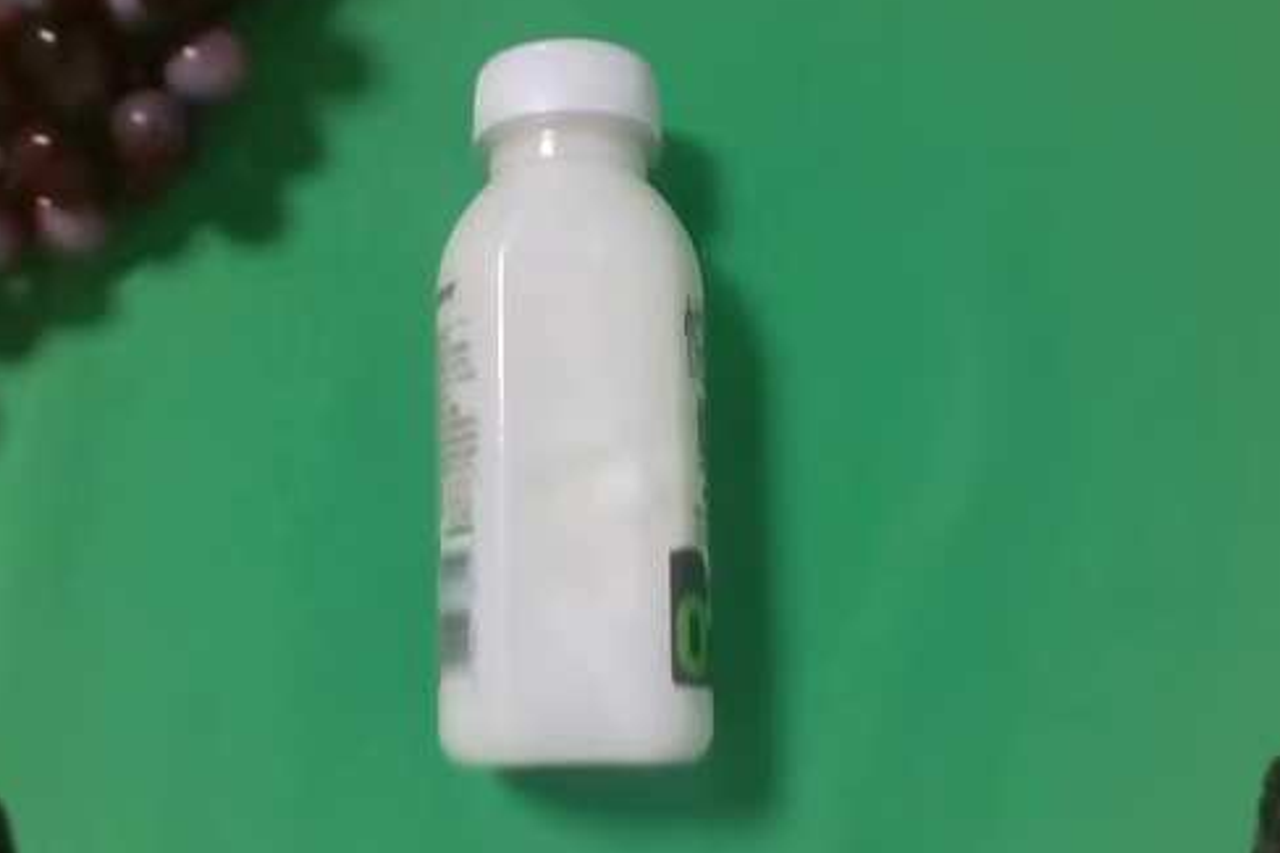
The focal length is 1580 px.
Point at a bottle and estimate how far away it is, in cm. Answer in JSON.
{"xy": [575, 612], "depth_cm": 30.6}
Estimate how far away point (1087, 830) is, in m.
0.347
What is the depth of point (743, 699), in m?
0.351
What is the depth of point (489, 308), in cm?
31.6
